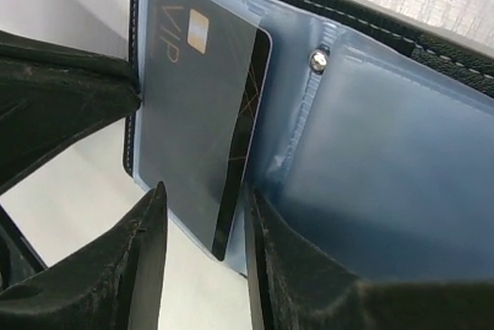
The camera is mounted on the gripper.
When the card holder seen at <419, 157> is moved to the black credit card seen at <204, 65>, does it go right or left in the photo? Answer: left
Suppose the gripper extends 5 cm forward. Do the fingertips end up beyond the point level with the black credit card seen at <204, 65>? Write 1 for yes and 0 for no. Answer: 1
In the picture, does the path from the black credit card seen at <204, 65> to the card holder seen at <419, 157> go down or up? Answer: down
